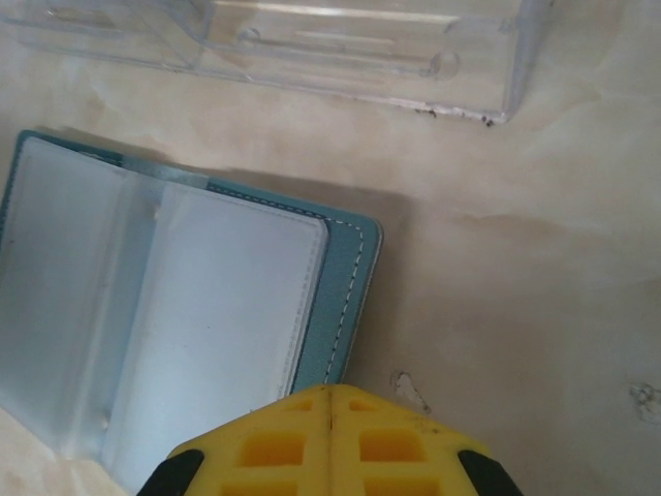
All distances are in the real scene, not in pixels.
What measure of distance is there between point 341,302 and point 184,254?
50mm

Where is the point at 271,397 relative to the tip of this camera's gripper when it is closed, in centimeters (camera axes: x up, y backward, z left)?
(-0.2, -1.2, 1.6)

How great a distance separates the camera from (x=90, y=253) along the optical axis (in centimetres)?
13.1

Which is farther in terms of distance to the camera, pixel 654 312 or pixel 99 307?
pixel 99 307

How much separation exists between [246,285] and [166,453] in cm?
5.7

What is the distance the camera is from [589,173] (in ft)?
0.291

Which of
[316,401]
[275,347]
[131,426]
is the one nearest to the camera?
[316,401]

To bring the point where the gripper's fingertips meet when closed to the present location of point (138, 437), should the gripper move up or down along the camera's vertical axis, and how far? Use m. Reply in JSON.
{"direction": "down", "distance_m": 0.022}

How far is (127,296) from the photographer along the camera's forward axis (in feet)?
0.418

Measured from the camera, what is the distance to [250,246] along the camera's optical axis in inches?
4.27

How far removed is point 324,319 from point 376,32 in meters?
0.078

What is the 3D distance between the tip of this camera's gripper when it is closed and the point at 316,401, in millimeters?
14

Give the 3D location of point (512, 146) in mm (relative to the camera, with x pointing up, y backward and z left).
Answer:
(25, -95, -43)

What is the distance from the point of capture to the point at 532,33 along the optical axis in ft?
0.310

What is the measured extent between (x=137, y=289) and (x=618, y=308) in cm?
12.8

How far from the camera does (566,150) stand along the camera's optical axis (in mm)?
91

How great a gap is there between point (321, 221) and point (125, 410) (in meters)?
0.089

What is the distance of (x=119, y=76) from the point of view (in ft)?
0.482

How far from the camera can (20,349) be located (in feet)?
0.474

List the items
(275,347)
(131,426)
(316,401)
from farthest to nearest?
(131,426), (275,347), (316,401)

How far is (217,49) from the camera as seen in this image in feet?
0.425

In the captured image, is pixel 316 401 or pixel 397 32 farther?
pixel 397 32

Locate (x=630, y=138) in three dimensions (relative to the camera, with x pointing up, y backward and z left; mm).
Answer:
(24, -86, -64)

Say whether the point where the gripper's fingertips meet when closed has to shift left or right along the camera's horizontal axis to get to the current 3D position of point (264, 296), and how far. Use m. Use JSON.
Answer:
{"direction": "left", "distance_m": 0.018}

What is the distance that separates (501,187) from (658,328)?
4.3 cm

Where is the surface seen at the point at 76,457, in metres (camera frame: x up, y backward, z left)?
(-0.068, -0.134, 0.084)

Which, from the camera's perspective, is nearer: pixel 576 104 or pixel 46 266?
pixel 576 104
